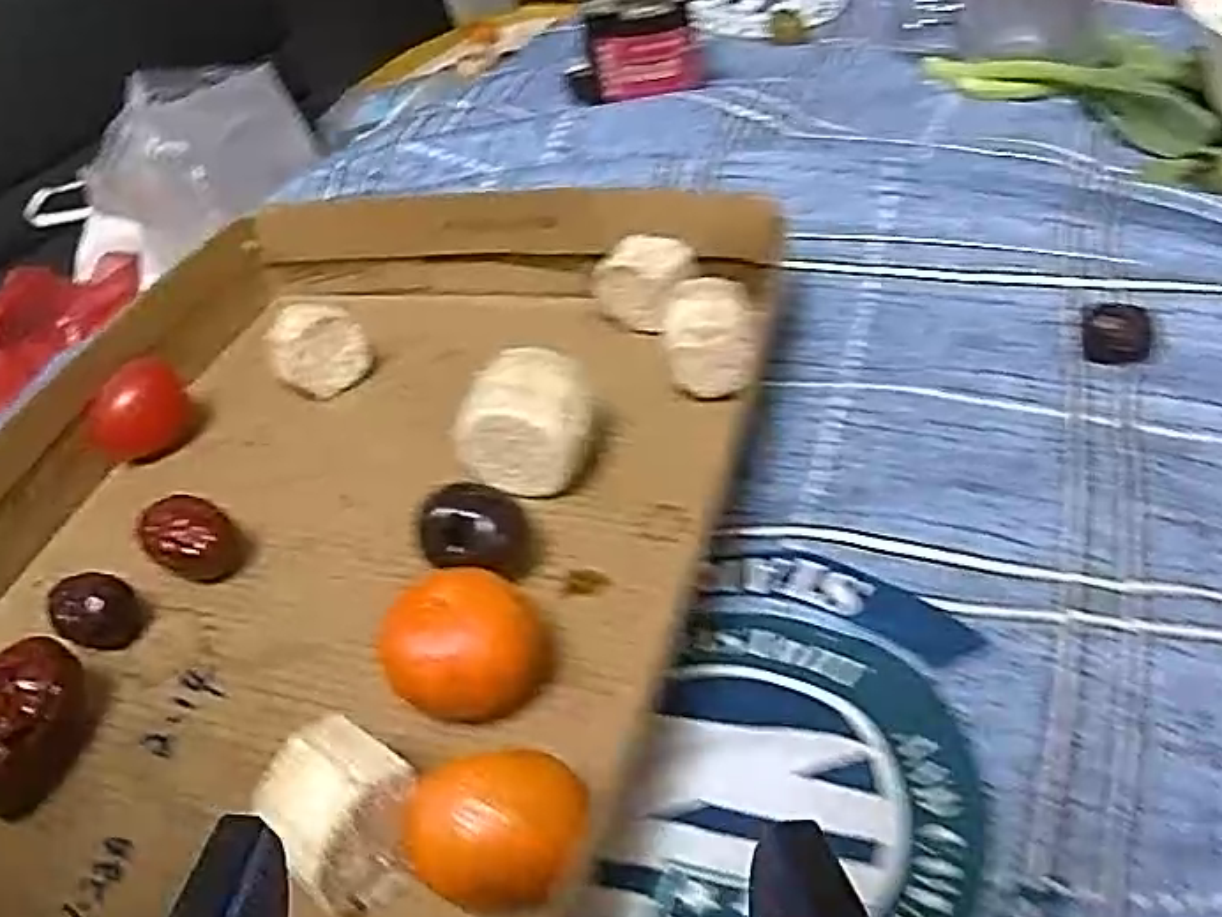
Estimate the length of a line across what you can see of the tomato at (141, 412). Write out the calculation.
True span ≈ 3.4 cm
Endpoints: (103, 451), (179, 375)
Span in pixels = √((179 - 103)² + (451 - 375)²) = 107 px
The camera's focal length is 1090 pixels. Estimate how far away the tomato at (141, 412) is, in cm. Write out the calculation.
Distance = focal length × true span / span in pixels = 1090 × 3.4 / 107 = 34.6 cm
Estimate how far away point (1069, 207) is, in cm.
35.9
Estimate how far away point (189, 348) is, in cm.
37.0
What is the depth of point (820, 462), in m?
0.282
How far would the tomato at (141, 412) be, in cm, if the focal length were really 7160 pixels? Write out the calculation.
Distance = focal length × true span / span in pixels = 7160 × 3.4 / 107 = 227.5 cm
